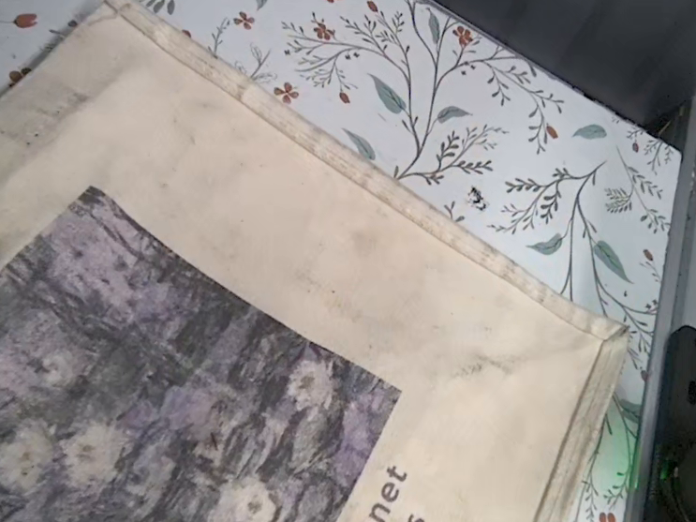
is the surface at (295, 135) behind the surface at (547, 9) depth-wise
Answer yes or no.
no
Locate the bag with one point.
(108, 420)
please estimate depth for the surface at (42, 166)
34.5cm
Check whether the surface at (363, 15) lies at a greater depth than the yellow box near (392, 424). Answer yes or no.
not in frame
